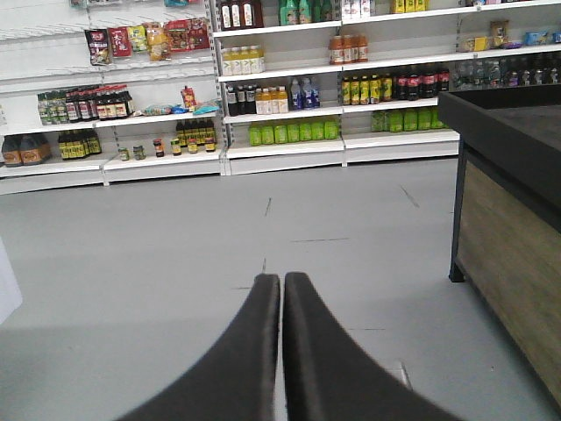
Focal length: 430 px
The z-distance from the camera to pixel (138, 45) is 3.27 m.
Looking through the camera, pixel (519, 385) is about 1.24 m away.
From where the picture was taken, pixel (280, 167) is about 3.23 m away.
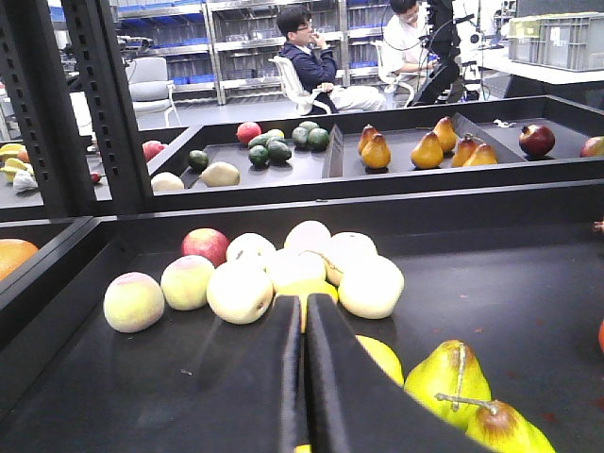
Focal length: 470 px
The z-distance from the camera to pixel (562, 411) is 0.44 m.
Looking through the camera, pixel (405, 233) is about 0.82 m away.
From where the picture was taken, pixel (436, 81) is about 2.41 m away.
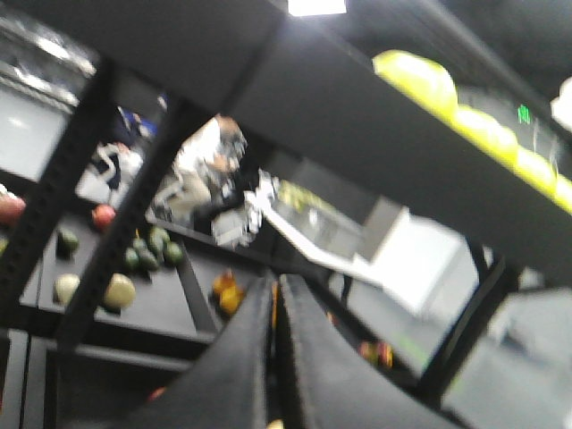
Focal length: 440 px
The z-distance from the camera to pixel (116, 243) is 0.76 m.
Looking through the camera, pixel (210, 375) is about 0.07 m away.
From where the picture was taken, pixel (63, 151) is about 0.67 m away.
